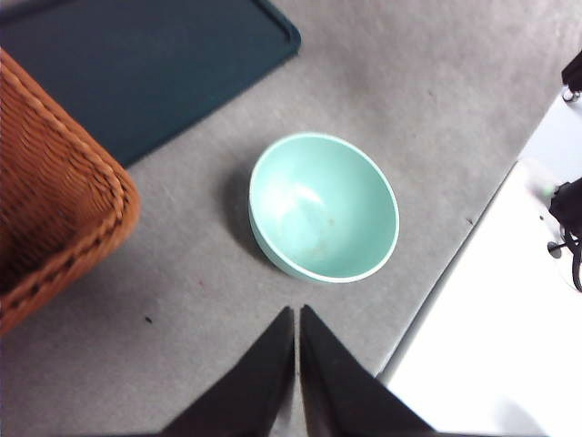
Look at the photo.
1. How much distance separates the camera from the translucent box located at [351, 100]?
I don't see any translucent box in this image.
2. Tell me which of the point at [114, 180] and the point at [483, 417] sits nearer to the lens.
Comparing the point at [114, 180] and the point at [483, 417], the smaller distance from the camera belongs to the point at [114, 180].
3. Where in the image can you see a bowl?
[323, 208]
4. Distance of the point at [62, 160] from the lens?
Looking through the camera, the point at [62, 160] is about 262 mm away.
